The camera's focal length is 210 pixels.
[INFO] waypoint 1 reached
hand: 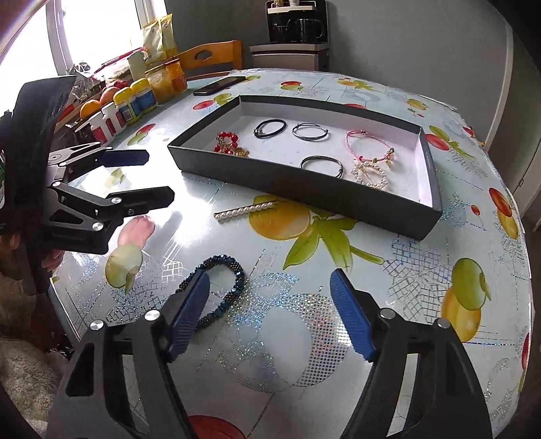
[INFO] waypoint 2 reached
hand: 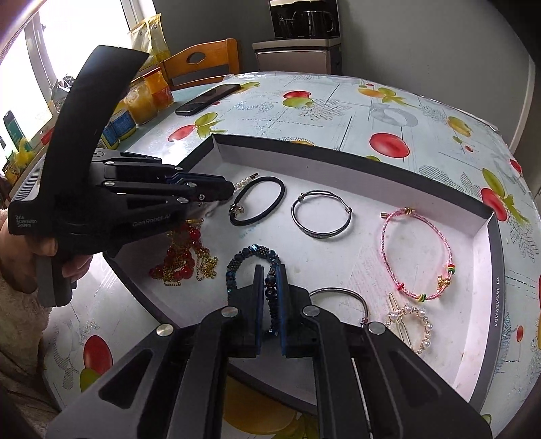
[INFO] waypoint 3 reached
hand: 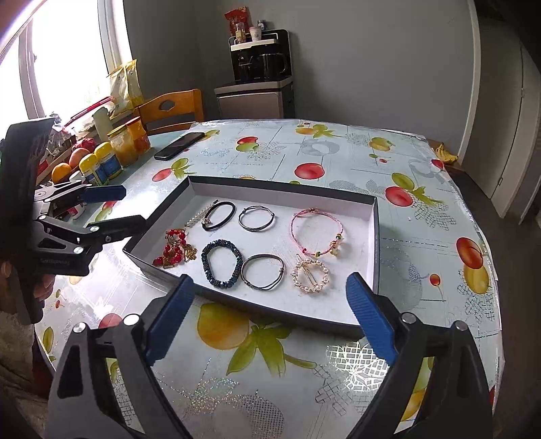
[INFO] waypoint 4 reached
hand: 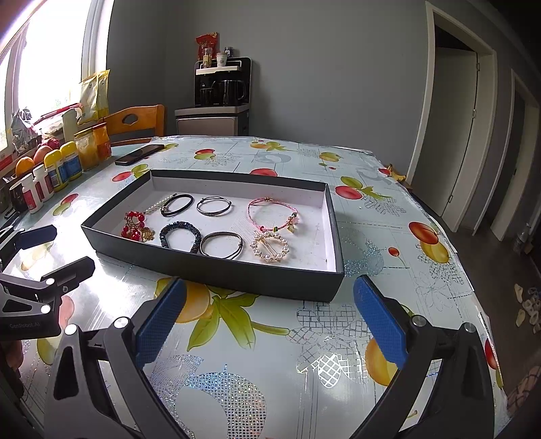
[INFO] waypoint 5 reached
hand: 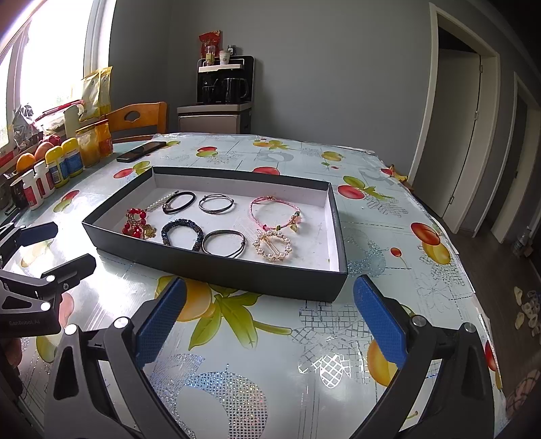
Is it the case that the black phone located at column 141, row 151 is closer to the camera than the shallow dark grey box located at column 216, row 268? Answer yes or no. no
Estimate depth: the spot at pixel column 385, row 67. 96.2cm
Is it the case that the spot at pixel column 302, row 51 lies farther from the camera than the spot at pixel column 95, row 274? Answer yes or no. yes
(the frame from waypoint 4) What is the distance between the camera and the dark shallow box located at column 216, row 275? 17.2cm
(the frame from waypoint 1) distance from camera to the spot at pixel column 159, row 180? 25.0cm
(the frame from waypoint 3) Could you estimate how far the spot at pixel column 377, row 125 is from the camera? 116.1cm
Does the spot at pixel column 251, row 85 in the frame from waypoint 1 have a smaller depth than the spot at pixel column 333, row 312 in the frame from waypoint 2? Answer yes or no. no
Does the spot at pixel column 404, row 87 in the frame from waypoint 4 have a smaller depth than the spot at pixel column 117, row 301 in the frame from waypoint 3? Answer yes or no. no
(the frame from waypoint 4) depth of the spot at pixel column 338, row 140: 135.1cm
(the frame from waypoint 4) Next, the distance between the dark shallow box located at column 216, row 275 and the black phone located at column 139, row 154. 52.6cm
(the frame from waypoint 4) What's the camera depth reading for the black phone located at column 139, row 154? 49.9cm
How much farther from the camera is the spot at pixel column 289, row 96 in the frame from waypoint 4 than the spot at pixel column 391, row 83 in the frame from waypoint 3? 30.7cm
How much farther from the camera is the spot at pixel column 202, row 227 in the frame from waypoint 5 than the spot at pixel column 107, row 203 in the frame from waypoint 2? 16.3cm
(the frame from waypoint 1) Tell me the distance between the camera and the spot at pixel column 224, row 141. 25.9cm
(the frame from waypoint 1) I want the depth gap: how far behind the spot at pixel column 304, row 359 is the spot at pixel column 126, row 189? 13.6cm
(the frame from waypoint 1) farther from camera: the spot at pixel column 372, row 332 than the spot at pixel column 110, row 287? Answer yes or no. no
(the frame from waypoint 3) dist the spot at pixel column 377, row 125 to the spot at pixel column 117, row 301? 154.1cm
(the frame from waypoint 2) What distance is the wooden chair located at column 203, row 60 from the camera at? 57.2cm
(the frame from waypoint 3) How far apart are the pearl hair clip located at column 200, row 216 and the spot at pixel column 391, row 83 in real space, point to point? 137.8cm
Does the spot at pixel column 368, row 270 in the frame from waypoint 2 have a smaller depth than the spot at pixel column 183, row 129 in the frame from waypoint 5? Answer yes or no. yes
